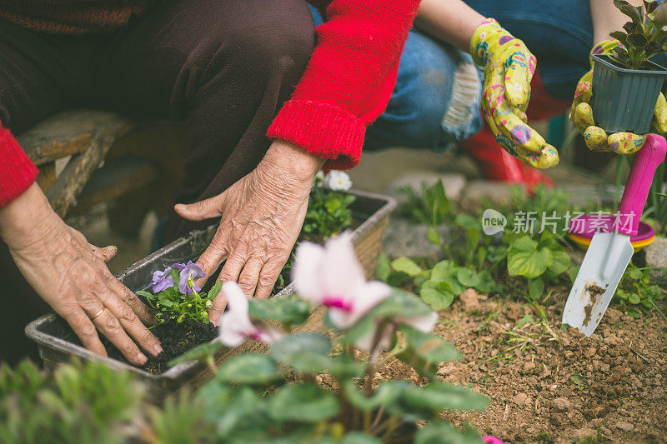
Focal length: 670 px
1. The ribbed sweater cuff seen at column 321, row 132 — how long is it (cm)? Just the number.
10.1
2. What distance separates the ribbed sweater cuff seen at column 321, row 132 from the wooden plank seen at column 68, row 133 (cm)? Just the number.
36.6
